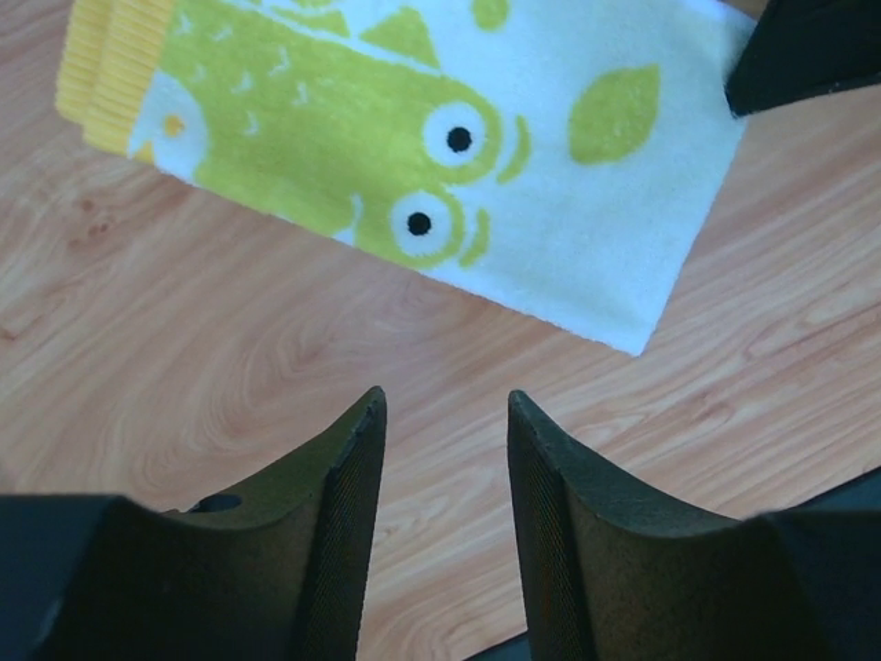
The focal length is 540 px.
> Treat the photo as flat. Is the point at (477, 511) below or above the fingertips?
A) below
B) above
A
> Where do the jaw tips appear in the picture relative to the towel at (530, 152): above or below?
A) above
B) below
B
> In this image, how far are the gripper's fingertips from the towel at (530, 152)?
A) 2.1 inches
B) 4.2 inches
B
